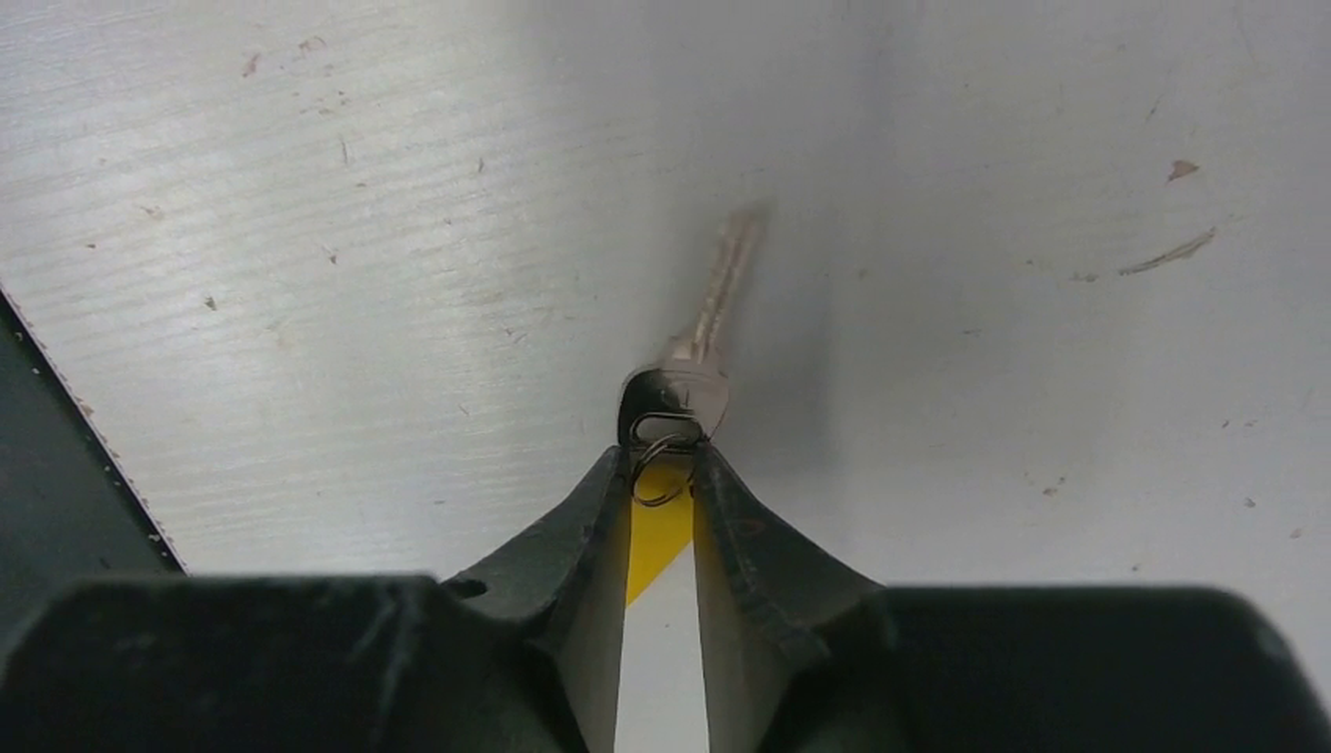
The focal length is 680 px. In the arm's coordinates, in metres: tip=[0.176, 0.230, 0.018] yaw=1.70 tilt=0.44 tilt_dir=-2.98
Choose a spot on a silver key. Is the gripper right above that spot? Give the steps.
Silver key: at (677, 391)
Spot straight below the gripper: (660, 463)
Gap right in the picture ~ 0.003 m
Gap up in the picture ~ 0.017 m
Picture right, in the arm's axes = (cos(yaw), sin(yaw)) = (cos(1.70), sin(1.70)) = (-0.129, 0.992)
Picture up, in the arm's axes = (-sin(yaw), cos(yaw)) = (-0.992, -0.129)
Move = gap right * picture right + gap up * picture up = 0.003 * (-0.129, 0.992) + 0.017 * (-0.992, -0.129) = (-0.017, 0.001) m
Target = tip + move = (0.176, 0.230) + (-0.017, 0.001) = (0.159, 0.231) m
Distance to move = sqrt((-0.017)**2 + 0.001**2) = 0.017 m
Lined up (within 0.02 m)? 0.017 < 0.02, so yes
